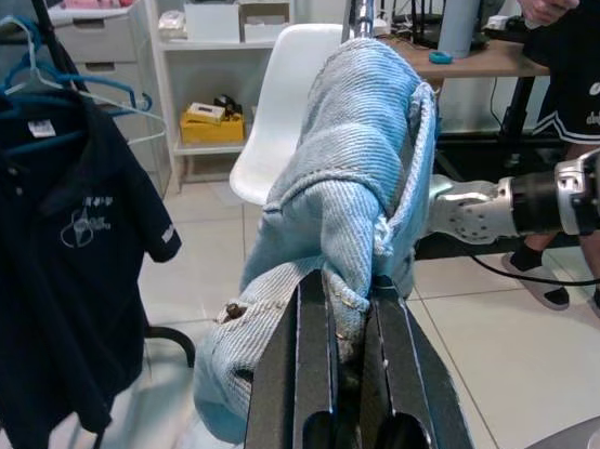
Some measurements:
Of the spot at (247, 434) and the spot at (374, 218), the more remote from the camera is the spot at (374, 218).
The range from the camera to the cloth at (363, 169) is 10.0cm.
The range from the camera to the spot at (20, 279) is 66.3cm.
